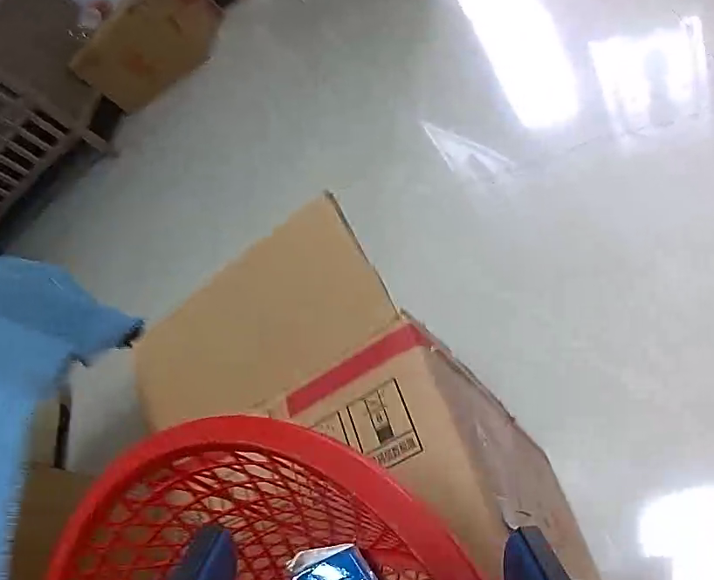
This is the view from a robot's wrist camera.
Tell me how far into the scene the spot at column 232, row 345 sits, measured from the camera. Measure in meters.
Roughly 0.381 meters from the viewpoint.
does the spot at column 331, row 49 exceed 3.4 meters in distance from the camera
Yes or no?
no
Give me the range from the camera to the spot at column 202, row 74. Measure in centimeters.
It's 186.2 centimeters away.
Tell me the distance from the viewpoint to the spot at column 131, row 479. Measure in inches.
Roughly 8.2 inches from the viewpoint.
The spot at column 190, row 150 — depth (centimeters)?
159.5 centimeters.
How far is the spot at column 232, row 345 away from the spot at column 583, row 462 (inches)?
That's roughly 18.4 inches.
